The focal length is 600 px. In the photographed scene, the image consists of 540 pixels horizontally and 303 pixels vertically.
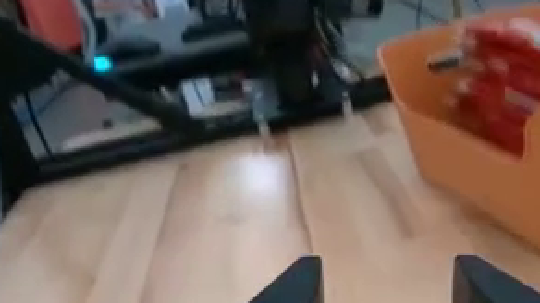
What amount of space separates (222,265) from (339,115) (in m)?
0.322

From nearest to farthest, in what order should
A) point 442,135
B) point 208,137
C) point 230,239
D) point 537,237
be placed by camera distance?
point 537,237, point 442,135, point 230,239, point 208,137

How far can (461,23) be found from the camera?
1.730ft

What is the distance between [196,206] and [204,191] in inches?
1.32

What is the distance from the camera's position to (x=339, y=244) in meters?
0.469

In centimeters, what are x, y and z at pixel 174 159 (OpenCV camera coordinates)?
(-11.3, 1.1, 74.0)

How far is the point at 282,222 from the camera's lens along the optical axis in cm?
52.6

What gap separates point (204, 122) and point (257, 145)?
9.6cm

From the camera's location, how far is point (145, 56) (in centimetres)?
106.7

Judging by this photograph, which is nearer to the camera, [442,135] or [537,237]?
[537,237]

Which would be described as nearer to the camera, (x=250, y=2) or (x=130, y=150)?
(x=250, y=2)

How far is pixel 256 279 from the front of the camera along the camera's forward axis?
452mm

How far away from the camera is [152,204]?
63.7 centimetres

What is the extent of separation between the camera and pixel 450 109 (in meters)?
0.536

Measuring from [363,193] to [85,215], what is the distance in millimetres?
299

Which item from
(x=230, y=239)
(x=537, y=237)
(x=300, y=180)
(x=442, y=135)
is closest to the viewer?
(x=537, y=237)

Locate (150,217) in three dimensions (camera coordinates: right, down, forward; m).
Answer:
(-0.116, 0.065, 0.603)

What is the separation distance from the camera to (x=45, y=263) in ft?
1.867

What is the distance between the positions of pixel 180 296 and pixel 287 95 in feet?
1.195

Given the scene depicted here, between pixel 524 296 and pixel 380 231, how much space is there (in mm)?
395

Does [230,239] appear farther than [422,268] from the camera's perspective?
Yes

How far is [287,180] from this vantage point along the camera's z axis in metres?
0.609

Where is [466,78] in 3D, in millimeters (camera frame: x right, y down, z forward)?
(176, -65, 519)
